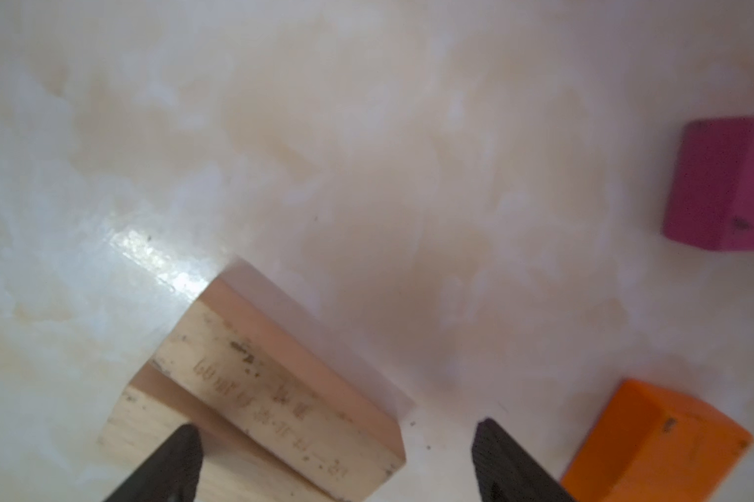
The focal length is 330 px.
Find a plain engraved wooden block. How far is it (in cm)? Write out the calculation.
Pixel: (229, 354)
Opposite edges: (183, 316), (383, 483)
Span in the image = sqrt((383 - 183)^2 + (483 - 316)^2) = 261 px
Actual span: about 7.4 cm
Distance from the camera = focal length * actual span / span in the image = 330 * 7.4 / 261 = 9.4 cm
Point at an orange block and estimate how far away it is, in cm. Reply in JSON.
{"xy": [663, 446], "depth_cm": 9.3}
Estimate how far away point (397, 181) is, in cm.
8.9
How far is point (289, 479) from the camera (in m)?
0.101
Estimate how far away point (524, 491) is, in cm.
7.1
